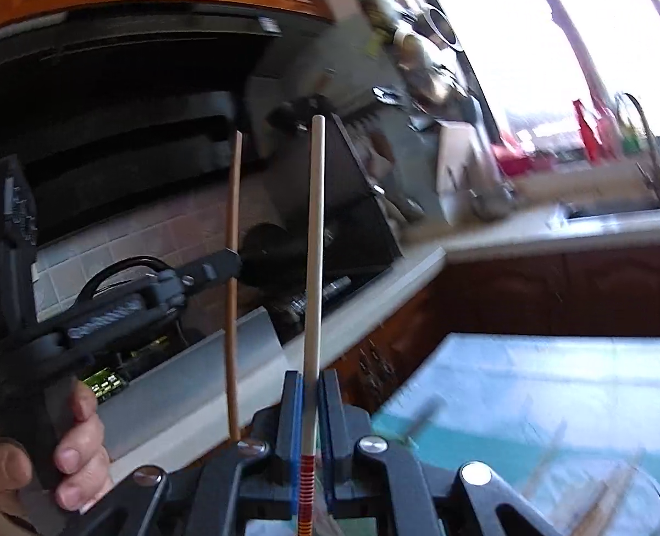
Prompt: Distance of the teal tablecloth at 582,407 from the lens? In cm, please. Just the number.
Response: 32.5

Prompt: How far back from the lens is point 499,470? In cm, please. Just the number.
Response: 29.9

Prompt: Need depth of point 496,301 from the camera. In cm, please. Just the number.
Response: 87.2

